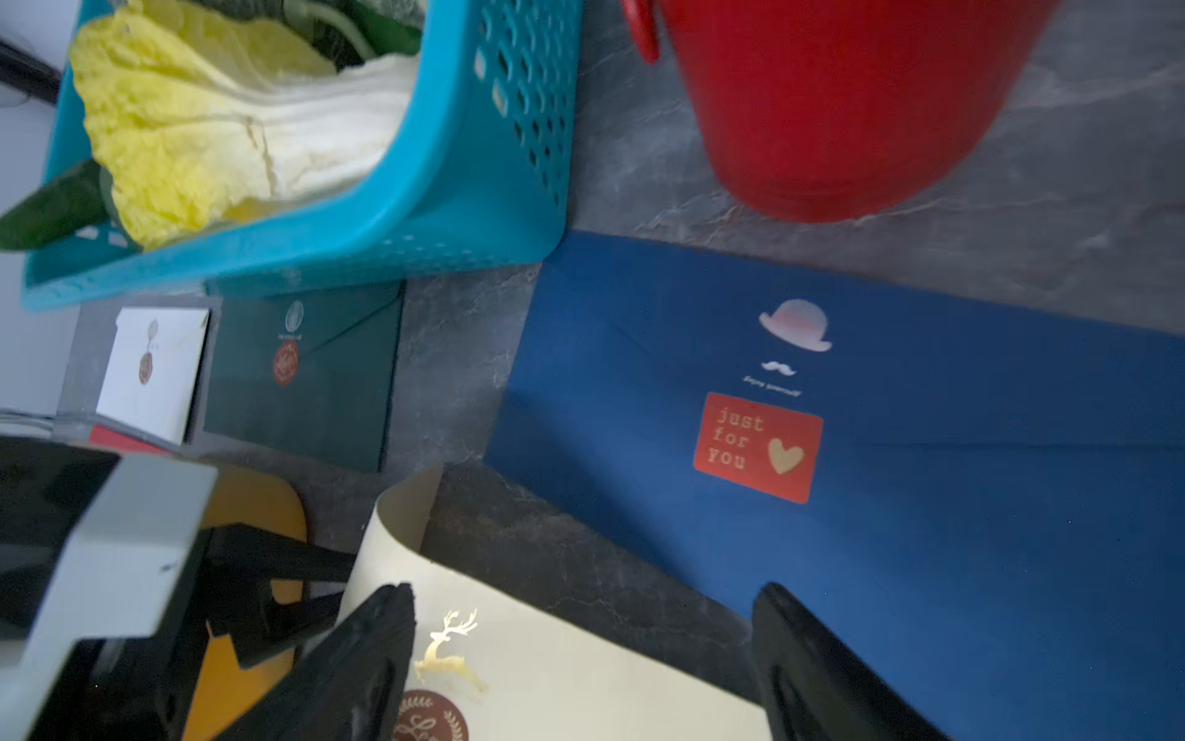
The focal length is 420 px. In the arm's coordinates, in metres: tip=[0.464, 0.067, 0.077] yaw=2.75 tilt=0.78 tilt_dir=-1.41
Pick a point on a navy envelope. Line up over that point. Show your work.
Navy envelope: pixel (981, 546)
Spot straight below the gripper: (665, 548)
Gap right in the image ≈ 0.089 m
Gap up in the image ≈ 0.010 m
Image right, in the arm's axes = (cos(yaw), sin(yaw)) = (cos(2.75), sin(2.75)) = (-0.924, 0.382)
Image up, in the arm's axes = (-sin(yaw), cos(yaw)) = (-0.382, -0.924)
Move = gap right * image right + gap up * image up = 0.089 * (-0.924, 0.382) + 0.010 * (-0.382, -0.924) = (-0.086, 0.025) m
New position = tip + move = (0.464, 0.067) + (-0.086, 0.025) = (0.378, 0.092) m
Length of the move = sqrt((-0.086)^2 + 0.025^2) = 0.090 m
Lined up before the move (within 0.02 m)? 0.090 >= 0.02, so no
